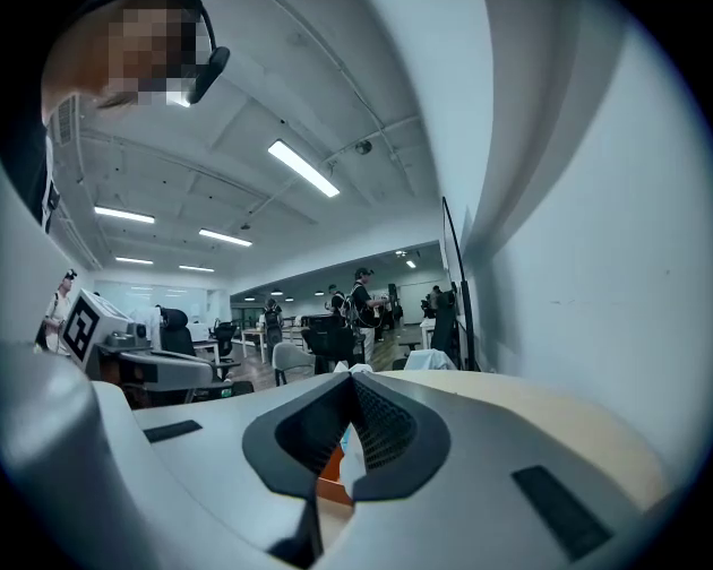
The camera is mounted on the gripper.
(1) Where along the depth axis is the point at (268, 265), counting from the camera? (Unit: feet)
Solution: 15.8 ft.
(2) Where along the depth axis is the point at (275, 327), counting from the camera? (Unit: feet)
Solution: 10.2 ft.
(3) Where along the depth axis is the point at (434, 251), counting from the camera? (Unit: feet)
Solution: 15.1 ft.
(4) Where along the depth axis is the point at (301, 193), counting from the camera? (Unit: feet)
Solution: 10.0 ft.
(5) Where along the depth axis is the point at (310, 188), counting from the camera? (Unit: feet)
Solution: 9.6 ft.
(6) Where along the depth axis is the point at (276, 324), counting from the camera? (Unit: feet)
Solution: 10.3 ft.
